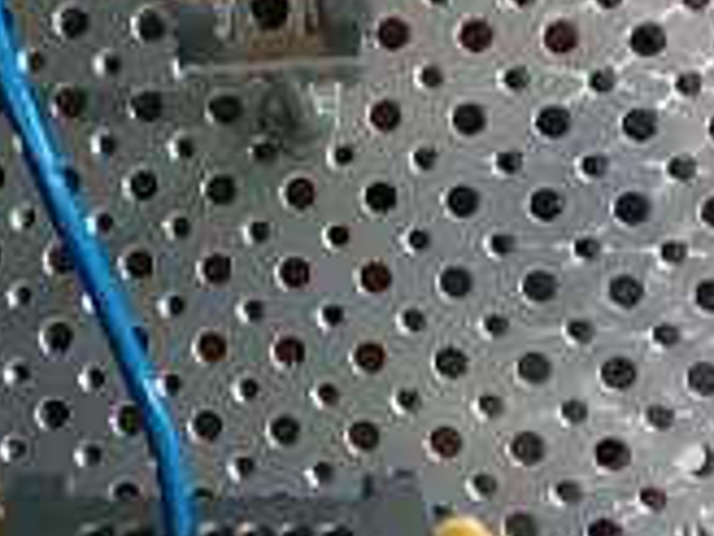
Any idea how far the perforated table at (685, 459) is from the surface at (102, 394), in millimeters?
144
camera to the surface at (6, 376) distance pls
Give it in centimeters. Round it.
33
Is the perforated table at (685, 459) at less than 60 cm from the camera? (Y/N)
Y
